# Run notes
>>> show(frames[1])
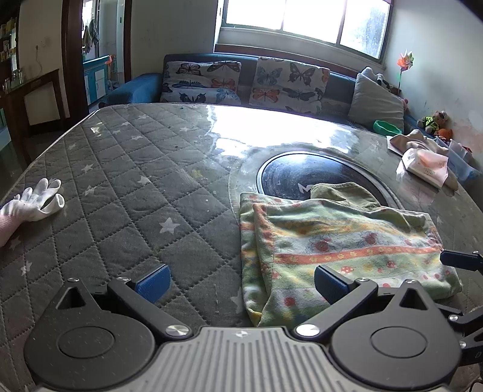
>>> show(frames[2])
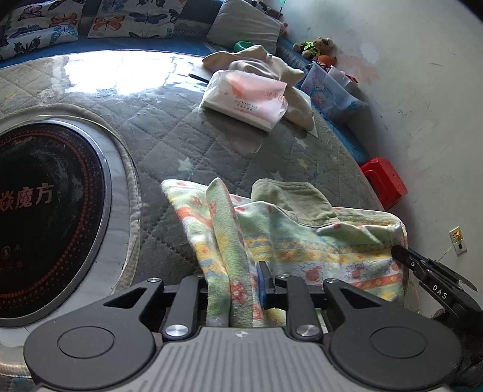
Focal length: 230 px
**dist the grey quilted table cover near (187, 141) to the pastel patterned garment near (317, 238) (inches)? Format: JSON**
{"value_in": 7.6}

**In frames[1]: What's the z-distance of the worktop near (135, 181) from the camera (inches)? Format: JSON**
{"value_in": 11.8}

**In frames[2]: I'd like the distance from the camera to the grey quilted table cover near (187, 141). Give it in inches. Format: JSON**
{"value_in": 10.4}

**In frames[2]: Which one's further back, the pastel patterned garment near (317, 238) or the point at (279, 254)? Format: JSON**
{"value": "pastel patterned garment near (317, 238)"}

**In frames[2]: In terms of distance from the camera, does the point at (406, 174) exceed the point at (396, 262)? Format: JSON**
{"value": true}

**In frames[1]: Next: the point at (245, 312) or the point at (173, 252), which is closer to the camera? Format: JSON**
{"value": "point at (245, 312)"}

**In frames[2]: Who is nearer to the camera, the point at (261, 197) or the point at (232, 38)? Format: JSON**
{"value": "point at (261, 197)"}

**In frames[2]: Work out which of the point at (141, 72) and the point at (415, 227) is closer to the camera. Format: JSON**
{"value": "point at (141, 72)"}

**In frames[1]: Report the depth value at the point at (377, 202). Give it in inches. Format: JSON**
{"value_in": 11.9}

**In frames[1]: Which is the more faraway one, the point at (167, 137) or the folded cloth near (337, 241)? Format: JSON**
{"value": "point at (167, 137)"}

